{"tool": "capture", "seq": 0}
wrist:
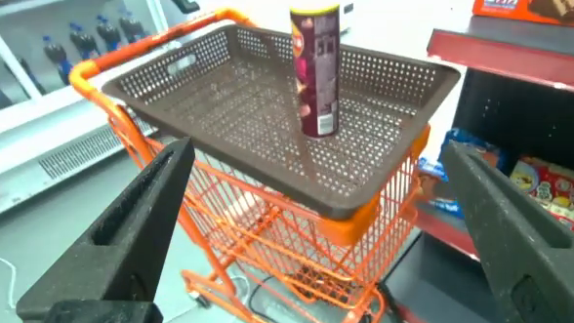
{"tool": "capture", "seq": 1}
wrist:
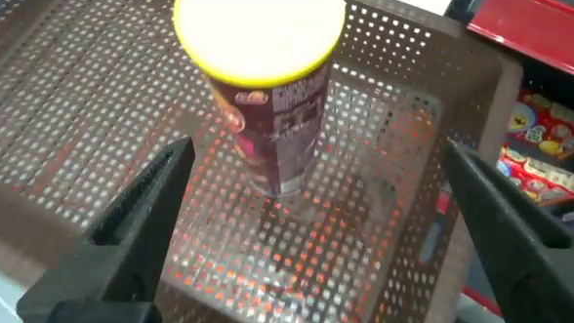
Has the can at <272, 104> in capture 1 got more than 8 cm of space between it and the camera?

Yes.

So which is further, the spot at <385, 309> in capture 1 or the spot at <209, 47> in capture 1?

The spot at <385, 309> in capture 1.

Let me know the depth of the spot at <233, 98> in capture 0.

63.0 cm.

